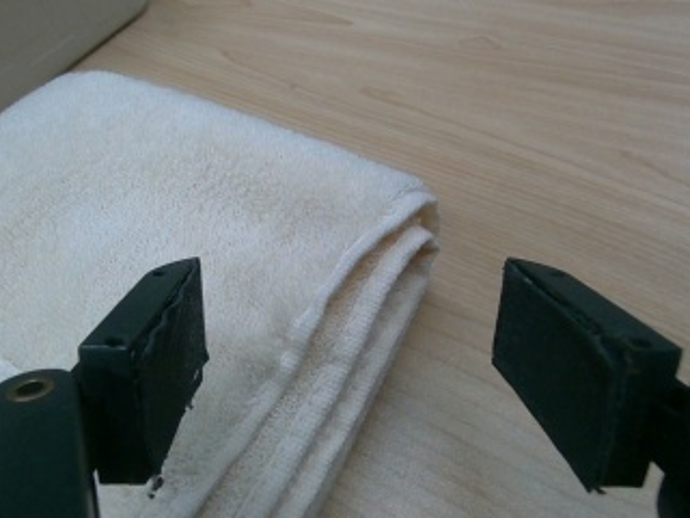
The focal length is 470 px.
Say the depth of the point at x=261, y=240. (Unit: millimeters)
122 mm
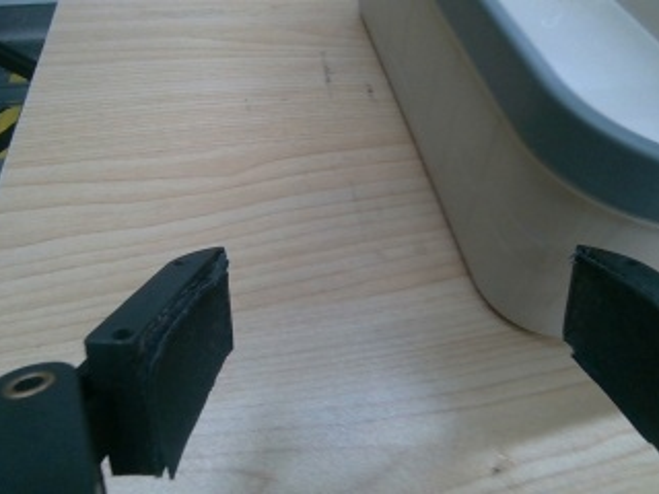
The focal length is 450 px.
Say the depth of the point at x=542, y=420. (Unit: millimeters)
137 mm
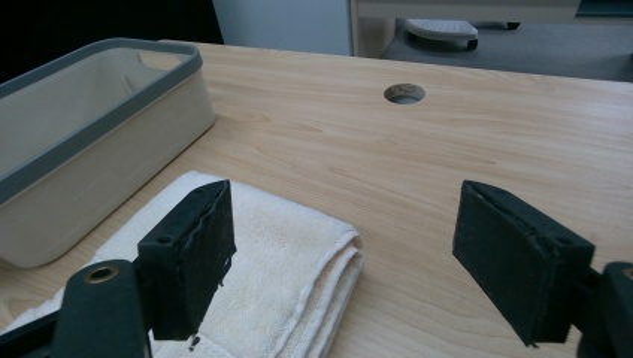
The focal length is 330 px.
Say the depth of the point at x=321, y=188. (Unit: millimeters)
298 mm
